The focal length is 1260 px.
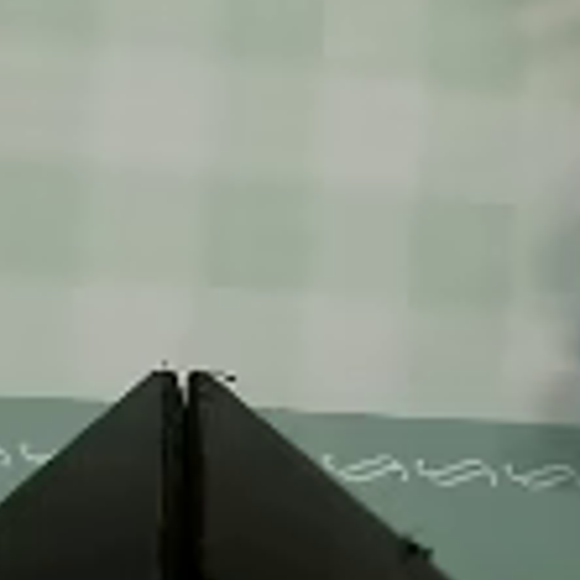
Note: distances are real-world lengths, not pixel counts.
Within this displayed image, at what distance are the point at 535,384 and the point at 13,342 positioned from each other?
189 millimetres

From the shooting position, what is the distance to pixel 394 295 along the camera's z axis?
44.5 cm

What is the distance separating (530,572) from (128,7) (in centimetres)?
24.5

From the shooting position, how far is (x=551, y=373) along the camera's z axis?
1.527ft

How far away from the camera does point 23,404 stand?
40.2 cm

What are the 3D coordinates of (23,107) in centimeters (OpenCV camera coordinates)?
(-8.7, -6.0, 40.2)

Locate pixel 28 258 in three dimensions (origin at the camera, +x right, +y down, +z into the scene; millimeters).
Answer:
(-84, -10, 402)

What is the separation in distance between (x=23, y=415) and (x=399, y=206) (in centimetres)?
14.9

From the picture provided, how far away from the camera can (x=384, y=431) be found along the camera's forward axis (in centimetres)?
44.4

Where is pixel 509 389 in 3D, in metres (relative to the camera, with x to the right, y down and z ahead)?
(0.078, 0.035, 0.460)

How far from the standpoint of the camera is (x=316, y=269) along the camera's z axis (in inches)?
17.12

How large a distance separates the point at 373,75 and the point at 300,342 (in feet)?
0.319

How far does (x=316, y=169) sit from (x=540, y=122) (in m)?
0.089

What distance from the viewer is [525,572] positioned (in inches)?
18.17

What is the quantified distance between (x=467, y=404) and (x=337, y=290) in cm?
6.4

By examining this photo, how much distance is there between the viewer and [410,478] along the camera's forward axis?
447 millimetres

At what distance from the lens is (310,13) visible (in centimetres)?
43.5

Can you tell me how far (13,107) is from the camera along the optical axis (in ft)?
1.316
